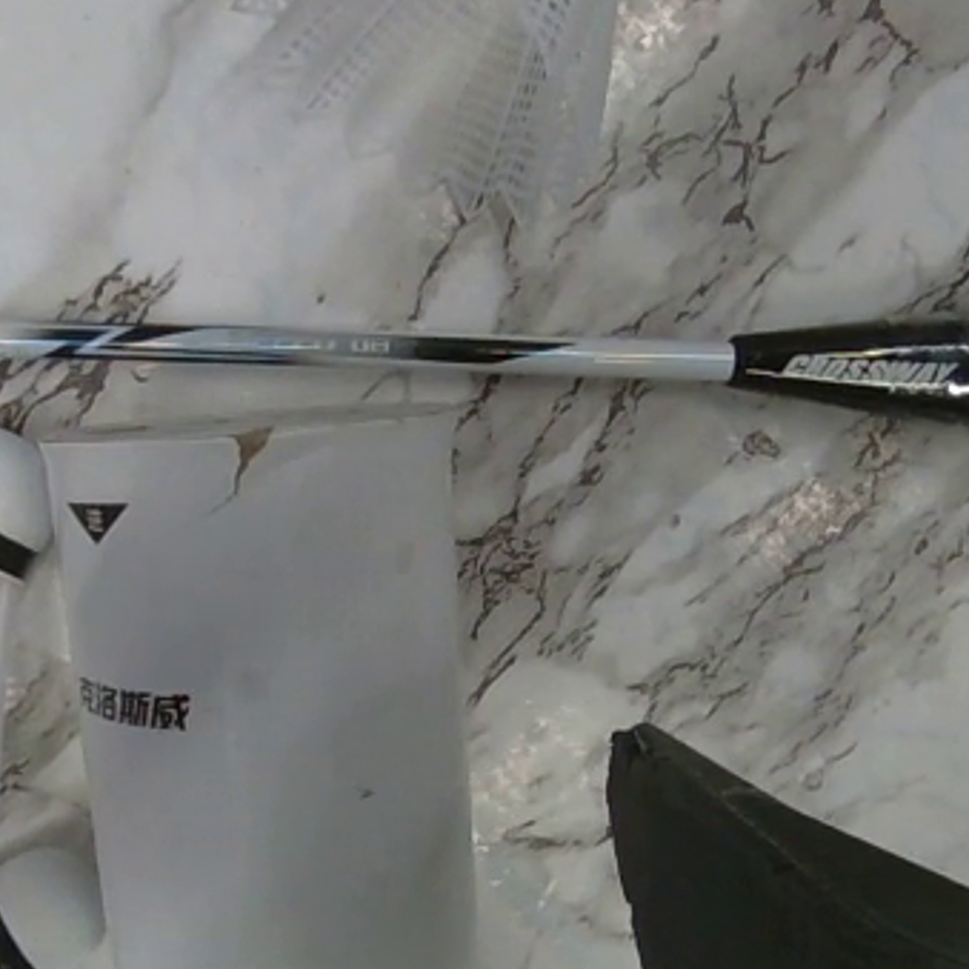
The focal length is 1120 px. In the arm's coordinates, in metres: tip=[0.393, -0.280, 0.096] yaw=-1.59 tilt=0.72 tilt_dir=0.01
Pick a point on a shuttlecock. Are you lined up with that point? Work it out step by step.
Shuttlecock: pixel (455, 27)
Spot straight below the gripper: (298, 725)
Error right in the image ~ 0.026 m
Error up in the image ~ 0.115 m
Image right, in the arm's axes = (cos(yaw), sin(yaw)) = (cos(-1.59), sin(-1.59)) = (-0.019, -1.000)
Image up, in the arm's axes = (-sin(yaw), cos(yaw)) = (1.000, -0.019)
Move = error right * image right + error up * image up = 0.026 * (-0.019, -1.000) + 0.115 * (1.000, -0.019) = (0.115, -0.028) m
Goal = tip + move = (0.393, -0.280) + (0.115, -0.028) = (0.508, -0.308) m
Distance to move = sqrt(0.115**2 + (-0.028)**2) = 0.118 m
Lined up (within 0.02 m)? 0.118 >= 0.02, so no
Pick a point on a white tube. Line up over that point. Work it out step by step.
White tube: pixel (258, 567)
Spot straight below the gripper: (298, 725)
Error right in the image ~ -0.004 m
Error up in the image ~ 0.023 m
Image right, in the arm's axes = (cos(yaw), sin(yaw)) = (cos(-1.59), sin(-1.59)) = (-0.019, -1.000)
Image up, in the arm's axes = (-sin(yaw), cos(yaw)) = (1.000, -0.019)
Move = error right * image right + error up * image up = -0.004 * (-0.019, -1.000) + 0.023 * (1.000, -0.019) = (0.023, 0.004) m
Goal = tip + move = (0.393, -0.280) + (0.023, 0.004) = (0.416, -0.276) m
Distance to move = sqrt(0.023**2 + 0.004**2) = 0.023 m
Lined up to begin with (within 0.02 m)? 0.023 >= 0.02, so no
